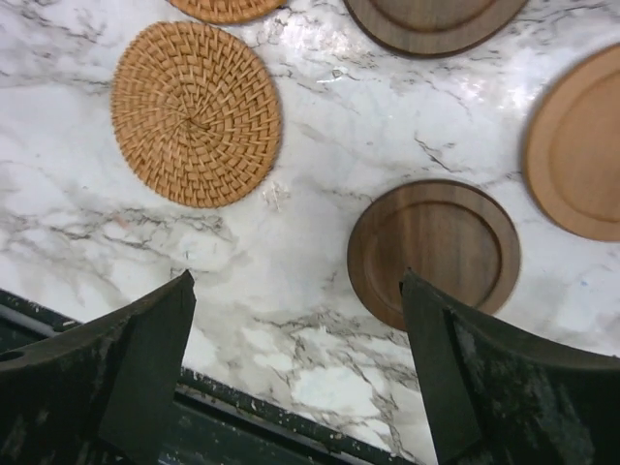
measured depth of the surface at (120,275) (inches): 10
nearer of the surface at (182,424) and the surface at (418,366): surface at (418,366)
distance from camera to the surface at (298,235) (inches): 9
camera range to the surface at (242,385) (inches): 10
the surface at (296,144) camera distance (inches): 8
